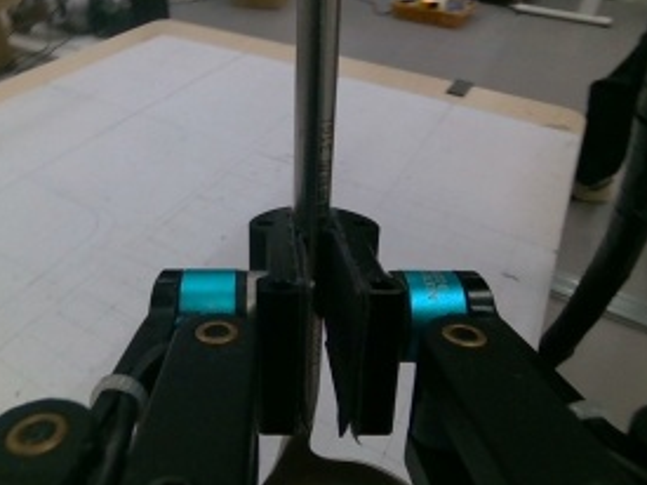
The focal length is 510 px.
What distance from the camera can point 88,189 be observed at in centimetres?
37.1

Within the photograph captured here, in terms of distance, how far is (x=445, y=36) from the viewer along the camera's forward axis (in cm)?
275.9

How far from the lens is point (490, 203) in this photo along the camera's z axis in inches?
15.96

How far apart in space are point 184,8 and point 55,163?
2864 mm

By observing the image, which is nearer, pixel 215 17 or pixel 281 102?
pixel 281 102

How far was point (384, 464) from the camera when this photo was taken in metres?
0.236

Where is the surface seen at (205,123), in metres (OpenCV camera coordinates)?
(-0.111, -0.111, 0.466)

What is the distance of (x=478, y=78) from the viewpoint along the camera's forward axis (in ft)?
7.670

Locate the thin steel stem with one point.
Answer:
(316,88)

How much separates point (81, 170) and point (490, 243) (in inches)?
12.39

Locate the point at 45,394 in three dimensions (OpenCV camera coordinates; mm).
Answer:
(-138, 76, 239)

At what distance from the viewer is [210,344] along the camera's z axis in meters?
0.065

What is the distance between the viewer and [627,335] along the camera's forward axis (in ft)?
4.167

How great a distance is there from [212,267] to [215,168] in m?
0.116

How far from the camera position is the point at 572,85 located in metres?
2.369

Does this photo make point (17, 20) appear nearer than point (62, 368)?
No

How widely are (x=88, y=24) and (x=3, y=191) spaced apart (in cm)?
233.6

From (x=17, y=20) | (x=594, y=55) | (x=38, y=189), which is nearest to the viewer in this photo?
(x=38, y=189)
